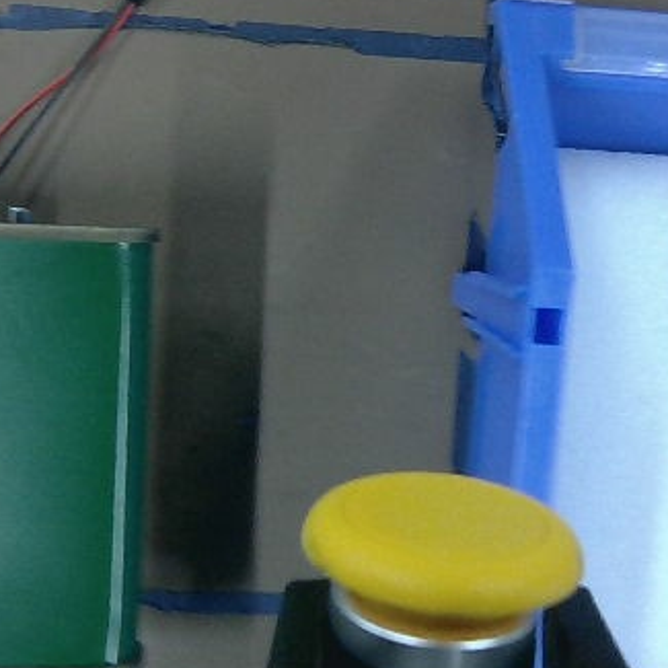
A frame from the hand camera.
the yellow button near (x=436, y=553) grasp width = 41 mm.
